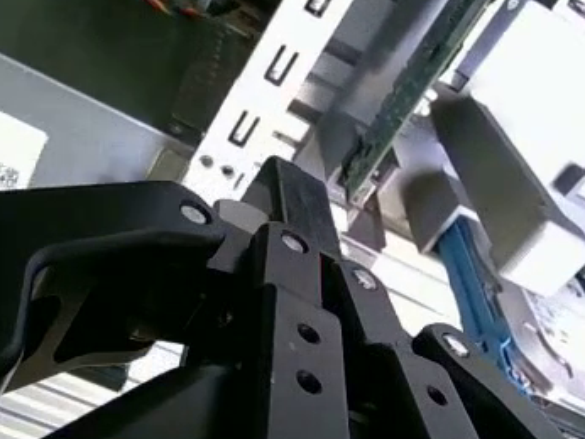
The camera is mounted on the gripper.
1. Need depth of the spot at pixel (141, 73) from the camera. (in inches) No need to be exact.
It's about 9 in away.
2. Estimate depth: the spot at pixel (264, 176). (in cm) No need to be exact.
I'd estimate 15 cm.
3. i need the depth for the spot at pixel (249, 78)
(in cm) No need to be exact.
I'd estimate 19 cm.
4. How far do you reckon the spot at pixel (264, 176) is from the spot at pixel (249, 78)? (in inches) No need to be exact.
Close to 2 in.
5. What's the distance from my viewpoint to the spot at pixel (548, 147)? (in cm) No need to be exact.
Roughly 38 cm.
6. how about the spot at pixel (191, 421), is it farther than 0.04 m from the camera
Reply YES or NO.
YES
